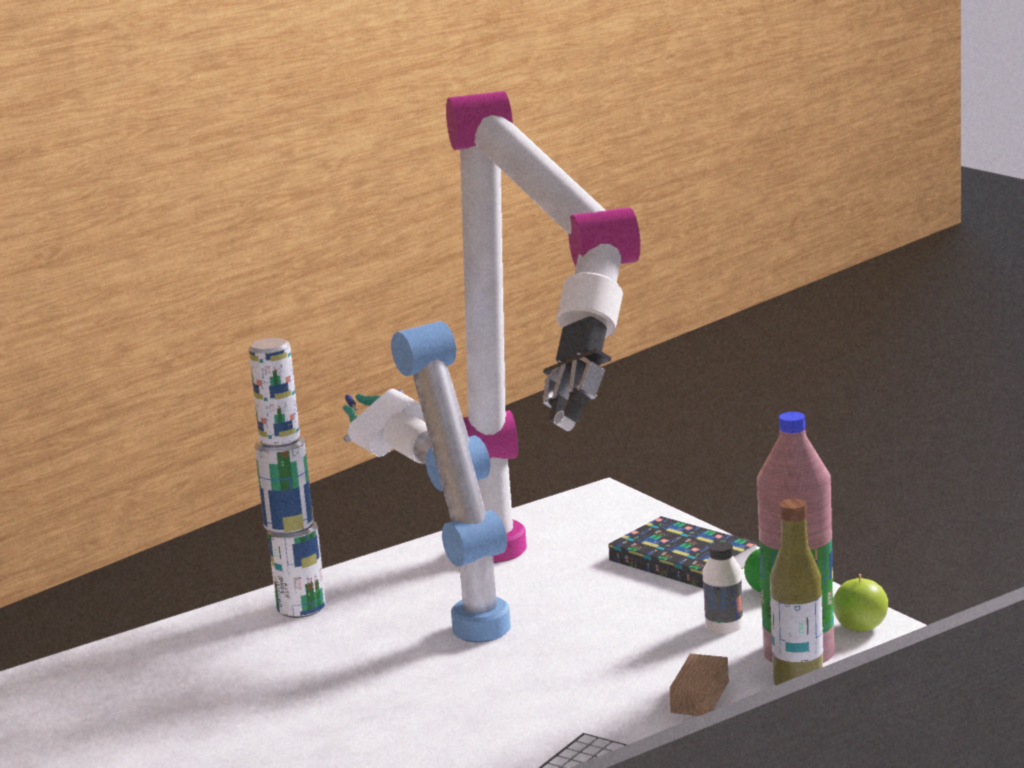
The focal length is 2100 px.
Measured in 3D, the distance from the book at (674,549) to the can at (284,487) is 0.54 m.
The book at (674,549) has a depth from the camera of 2.87 m.
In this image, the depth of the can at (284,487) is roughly 2.74 m.
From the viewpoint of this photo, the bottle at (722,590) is 2.65 m away.
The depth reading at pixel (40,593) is 5.16 m.
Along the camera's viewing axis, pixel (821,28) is 6.95 m out.
